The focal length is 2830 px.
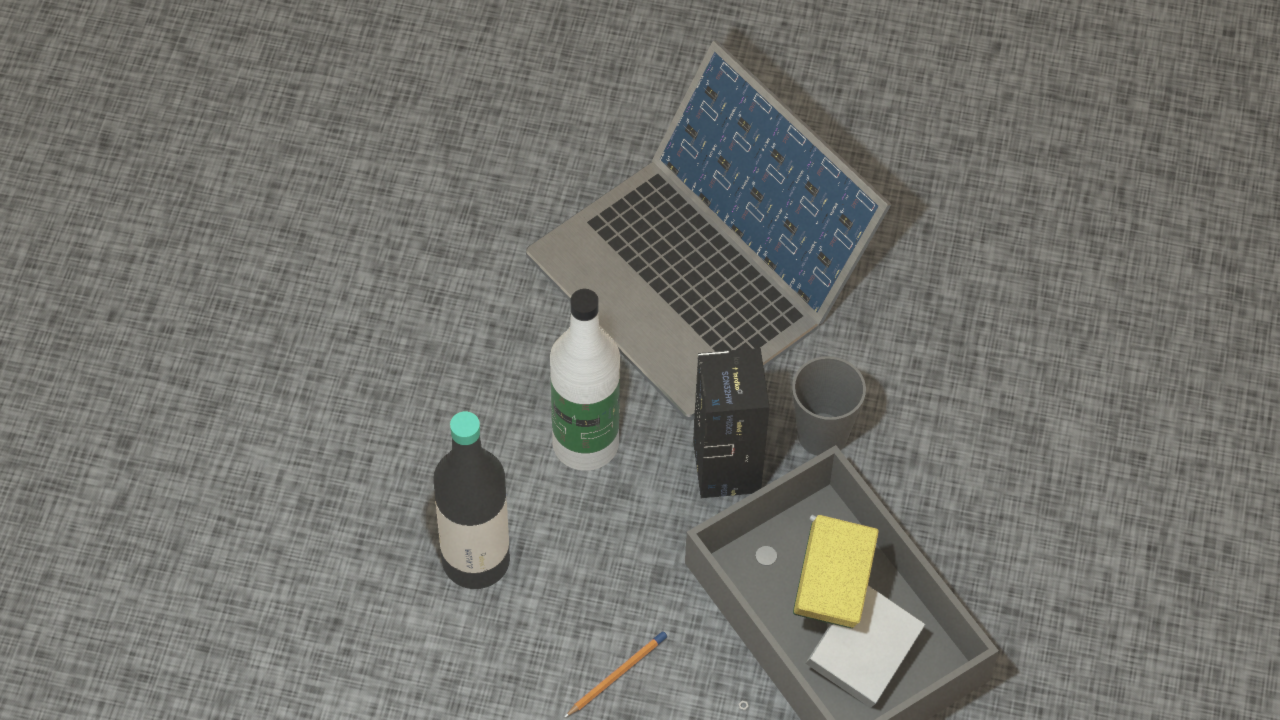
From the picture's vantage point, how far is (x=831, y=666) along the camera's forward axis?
9.964 ft

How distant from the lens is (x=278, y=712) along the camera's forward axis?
3048mm

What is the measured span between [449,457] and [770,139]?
1.972 ft

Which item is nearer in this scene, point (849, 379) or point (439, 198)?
point (849, 379)

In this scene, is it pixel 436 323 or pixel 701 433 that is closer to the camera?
pixel 701 433

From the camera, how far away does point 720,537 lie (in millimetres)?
3130

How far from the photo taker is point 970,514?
10.444 ft

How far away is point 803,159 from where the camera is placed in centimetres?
325.6

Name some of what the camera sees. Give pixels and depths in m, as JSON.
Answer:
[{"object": "coin", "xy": [766, 555], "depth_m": 3.148}, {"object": "pencil", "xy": [618, 672], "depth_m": 3.068}]

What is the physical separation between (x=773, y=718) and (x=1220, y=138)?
958mm

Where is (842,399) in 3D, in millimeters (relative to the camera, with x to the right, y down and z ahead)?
(230, 45, 3210)

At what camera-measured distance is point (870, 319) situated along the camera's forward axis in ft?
10.878

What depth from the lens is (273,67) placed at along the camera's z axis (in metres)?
3.495

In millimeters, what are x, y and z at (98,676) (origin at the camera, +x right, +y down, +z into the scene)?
(-588, 344, 3067)

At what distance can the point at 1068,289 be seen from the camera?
3.341 meters

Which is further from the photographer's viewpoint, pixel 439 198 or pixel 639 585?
pixel 439 198

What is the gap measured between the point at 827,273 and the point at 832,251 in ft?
0.093

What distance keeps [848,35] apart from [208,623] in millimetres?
1099
